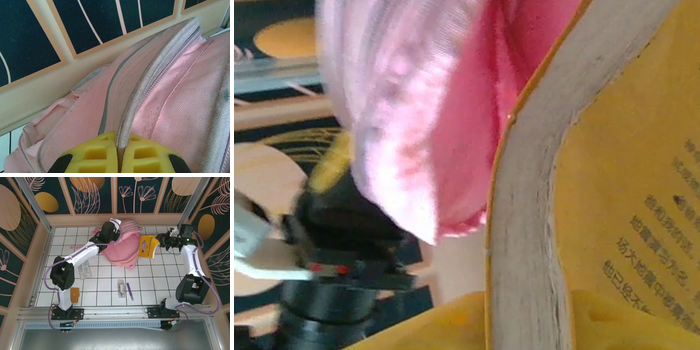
Work out how far point (373, 276) is from point (465, 301). Answer in cm. Format: JSON
=> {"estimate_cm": 22.2}
What's the z-distance of point (472, 344) from the camera? Answer in cm. Format: JSON
=> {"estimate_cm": 7.2}
What's the camera's distance to point (400, 166)? Answer in cm. Format: JSON
=> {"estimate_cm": 24.6}
What's the as-the-crow-flies distance from point (373, 182) to point (525, 290)? Answer in cm. Format: JSON
=> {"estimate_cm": 19.1}
Camera-to-point (373, 276) range? Answer in cm. Format: JSON
=> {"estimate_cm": 30.0}
camera to point (525, 290) distance pls
Answer in cm. Format: JSON
=> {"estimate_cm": 7.5}
How far away does point (465, 301) sit from the point where this was shot? Answer in cm. Format: JSON
=> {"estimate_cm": 8.7}
What's the as-the-crow-flies distance from point (472, 344) to point (682, 146)? Answer in cm. Format: JSON
=> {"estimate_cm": 10.3}
